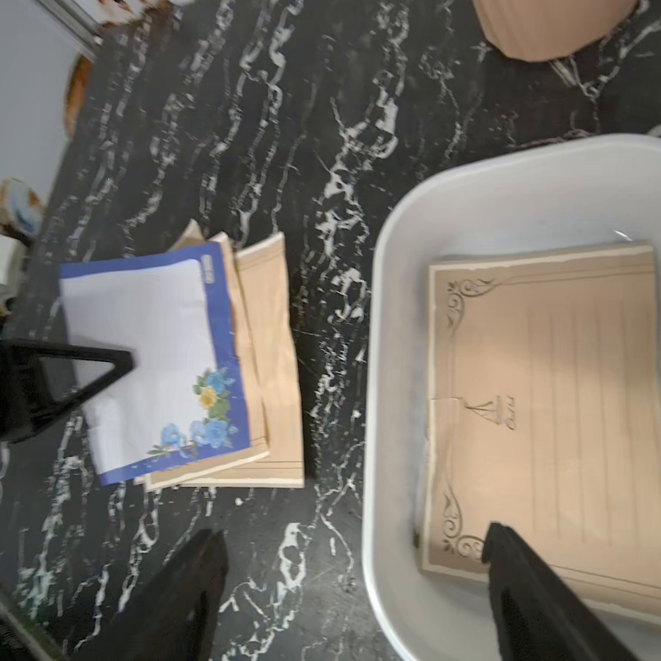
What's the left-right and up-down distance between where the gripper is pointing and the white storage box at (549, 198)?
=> 111 mm right; 58 mm up
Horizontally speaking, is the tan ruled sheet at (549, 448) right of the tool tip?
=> yes
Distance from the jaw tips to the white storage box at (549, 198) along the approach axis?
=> 165 mm
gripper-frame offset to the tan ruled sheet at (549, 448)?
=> 110 mm right; 61 mm down; 101 mm forward
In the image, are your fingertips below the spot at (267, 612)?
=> no
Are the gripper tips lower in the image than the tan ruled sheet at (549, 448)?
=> yes
